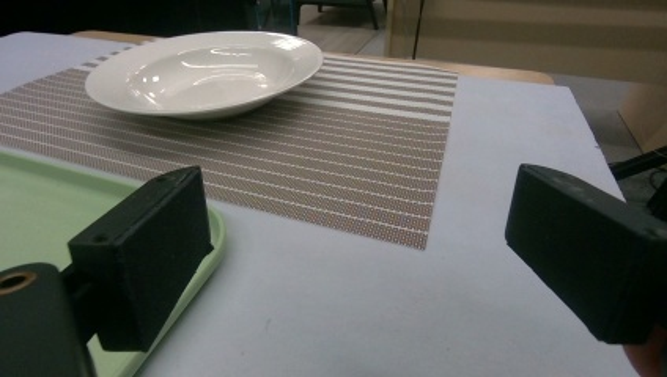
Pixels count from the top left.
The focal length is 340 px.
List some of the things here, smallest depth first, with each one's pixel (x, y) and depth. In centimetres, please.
- green plastic tray: [44, 204], 21.5 cm
- striped woven placemat: [357, 146], 27.1 cm
- white plate: [219, 74], 37.4 cm

